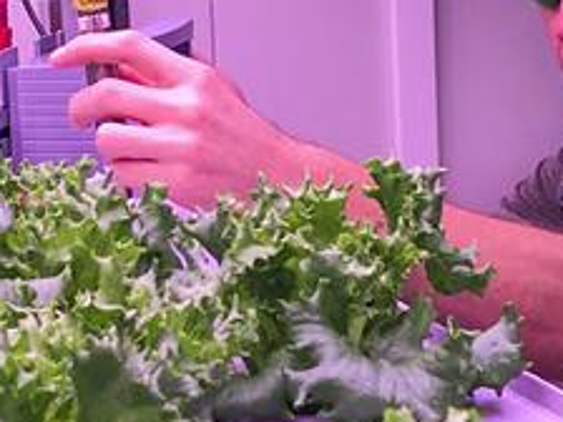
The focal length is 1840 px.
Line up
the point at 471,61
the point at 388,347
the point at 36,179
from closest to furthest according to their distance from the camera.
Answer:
1. the point at 388,347
2. the point at 36,179
3. the point at 471,61

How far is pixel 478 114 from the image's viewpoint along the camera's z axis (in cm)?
392

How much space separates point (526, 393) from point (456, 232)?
496 mm

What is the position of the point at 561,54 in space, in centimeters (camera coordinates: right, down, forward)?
(37, -21, 243)

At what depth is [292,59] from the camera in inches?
152

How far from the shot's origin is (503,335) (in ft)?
4.25

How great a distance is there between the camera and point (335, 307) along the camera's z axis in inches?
50.8

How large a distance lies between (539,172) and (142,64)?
1.13 metres

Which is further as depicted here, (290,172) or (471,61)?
(471,61)

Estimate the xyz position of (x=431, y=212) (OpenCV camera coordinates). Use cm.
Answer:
(11, 0, 139)

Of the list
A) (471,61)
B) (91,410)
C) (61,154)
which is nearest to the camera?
(91,410)

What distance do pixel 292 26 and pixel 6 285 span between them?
260cm

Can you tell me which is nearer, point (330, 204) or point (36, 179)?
point (330, 204)

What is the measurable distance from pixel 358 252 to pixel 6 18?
2017mm

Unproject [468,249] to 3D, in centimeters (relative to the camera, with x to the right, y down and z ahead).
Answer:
(14, 3, 141)

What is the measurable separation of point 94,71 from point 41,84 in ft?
1.53

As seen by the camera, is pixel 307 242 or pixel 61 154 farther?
pixel 61 154

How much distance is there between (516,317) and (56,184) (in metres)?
0.57

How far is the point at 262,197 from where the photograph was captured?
1.44 metres

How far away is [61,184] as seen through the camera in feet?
5.45

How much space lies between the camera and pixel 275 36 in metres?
3.85

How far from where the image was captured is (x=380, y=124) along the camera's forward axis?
12.8 ft

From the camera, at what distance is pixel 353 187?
172cm
